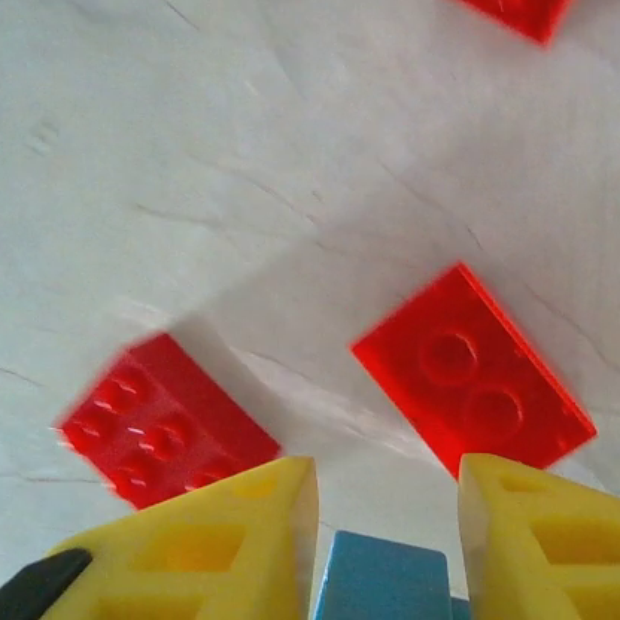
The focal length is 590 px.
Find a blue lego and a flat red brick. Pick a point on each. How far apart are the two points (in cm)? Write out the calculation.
Blue lego: at (382, 576), depth: about 8.6 cm
Flat red brick: at (474, 389), depth: about 12.9 cm
Offset across the image: about 2.8 cm
Depth offset = 12.9 - 8.6 = 4.3 cm
Distance = sqrt(offset across the image^2 + depth offset^2) = sqrt(2.8^2 + 4.3^2) = 5.1 cm
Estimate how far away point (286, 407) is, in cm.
16.0
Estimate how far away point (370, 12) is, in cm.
14.2
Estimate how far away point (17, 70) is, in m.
0.159
